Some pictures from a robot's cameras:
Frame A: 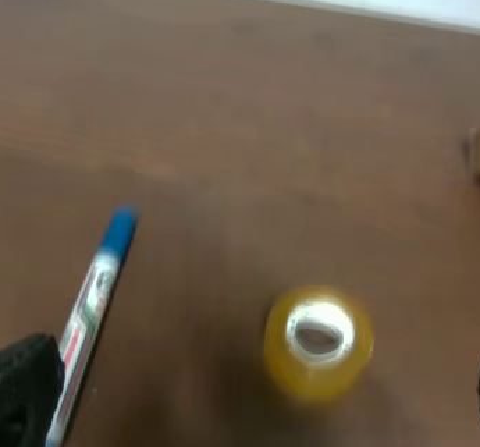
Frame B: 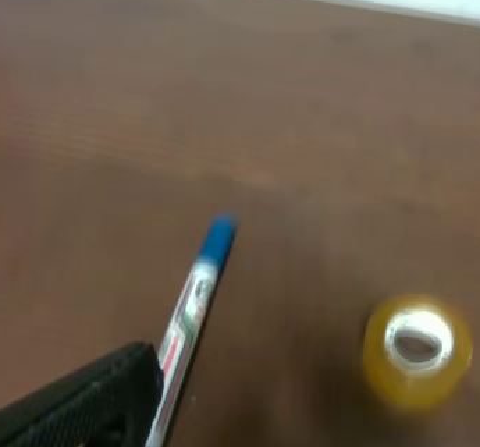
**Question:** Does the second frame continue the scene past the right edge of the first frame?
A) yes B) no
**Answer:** B

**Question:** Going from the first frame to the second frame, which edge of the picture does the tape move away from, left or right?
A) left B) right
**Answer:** A

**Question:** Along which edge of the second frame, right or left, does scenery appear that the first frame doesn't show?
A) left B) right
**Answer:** A

